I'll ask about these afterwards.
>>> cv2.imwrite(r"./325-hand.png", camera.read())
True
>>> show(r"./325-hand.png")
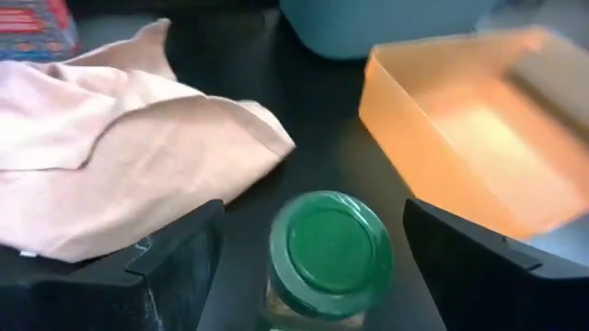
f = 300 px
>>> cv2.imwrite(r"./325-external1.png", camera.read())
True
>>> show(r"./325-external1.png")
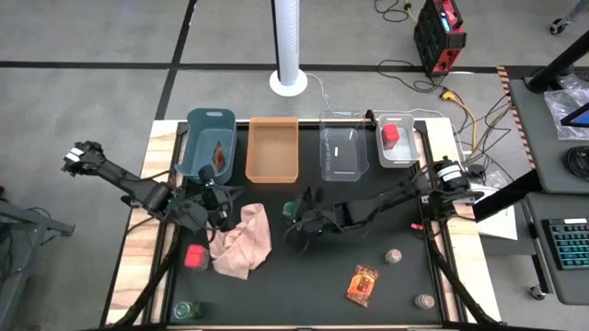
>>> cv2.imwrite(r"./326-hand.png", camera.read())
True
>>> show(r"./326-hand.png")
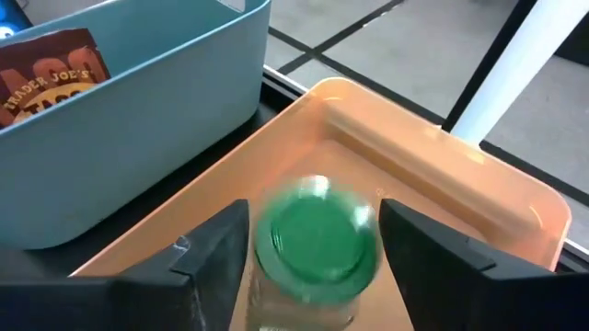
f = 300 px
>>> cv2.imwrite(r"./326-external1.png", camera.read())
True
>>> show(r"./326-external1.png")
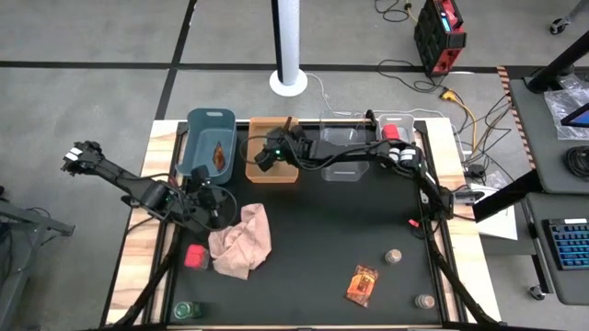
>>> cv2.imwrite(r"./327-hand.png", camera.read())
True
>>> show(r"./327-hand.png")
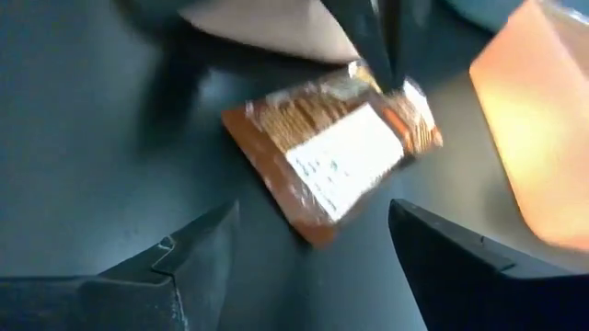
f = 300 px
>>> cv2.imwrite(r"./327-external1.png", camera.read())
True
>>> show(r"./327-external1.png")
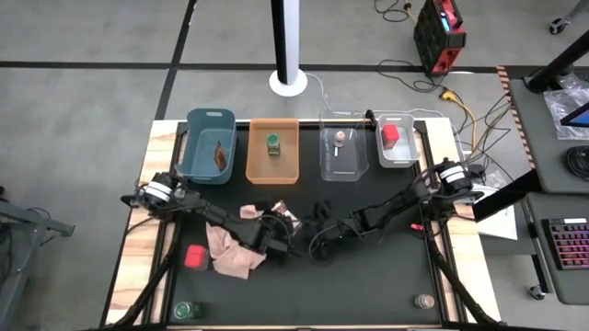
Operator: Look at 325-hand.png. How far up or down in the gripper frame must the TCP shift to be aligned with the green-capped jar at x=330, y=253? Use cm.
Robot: In the gripper frame, the green-capped jar at x=330, y=253's up/down displacement from the approach line is 0.8 cm down.
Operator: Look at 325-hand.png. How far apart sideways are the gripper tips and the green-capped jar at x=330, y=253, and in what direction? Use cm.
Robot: The lateral offset of the green-capped jar at x=330, y=253 from the gripper fingertips is 0.3 cm right.
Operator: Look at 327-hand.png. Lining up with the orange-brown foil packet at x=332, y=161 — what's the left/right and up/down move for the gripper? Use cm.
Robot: The gripper is lined up with the orange-brown foil packet at x=332, y=161 once it moves 1.0 cm right and 0.4 cm up.
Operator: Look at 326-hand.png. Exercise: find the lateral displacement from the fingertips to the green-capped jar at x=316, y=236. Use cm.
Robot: Seen from the wrist camera, the green-capped jar at x=316, y=236 is offset from the fingertips by 0.2 cm left.
